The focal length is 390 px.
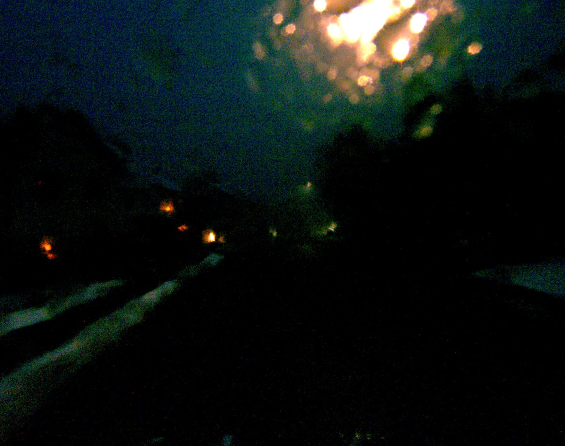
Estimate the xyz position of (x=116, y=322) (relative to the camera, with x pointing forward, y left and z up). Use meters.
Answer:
(6.90, 3.20, -1.88)

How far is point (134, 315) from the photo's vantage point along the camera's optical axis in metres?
7.44

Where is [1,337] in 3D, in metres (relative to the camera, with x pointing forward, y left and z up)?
(5.69, 4.64, -1.88)

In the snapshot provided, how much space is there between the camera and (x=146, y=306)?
27.6ft

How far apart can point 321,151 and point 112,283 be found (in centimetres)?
3752

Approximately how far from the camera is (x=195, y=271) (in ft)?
51.0

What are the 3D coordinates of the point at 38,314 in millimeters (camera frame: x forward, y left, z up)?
(7189, 5034, -1857)

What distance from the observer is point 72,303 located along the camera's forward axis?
847 cm

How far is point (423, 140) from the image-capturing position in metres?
31.2

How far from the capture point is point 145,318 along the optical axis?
7442mm

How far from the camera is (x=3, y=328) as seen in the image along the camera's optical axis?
235 inches

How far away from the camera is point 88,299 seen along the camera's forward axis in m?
9.12

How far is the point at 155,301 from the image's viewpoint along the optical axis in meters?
9.16
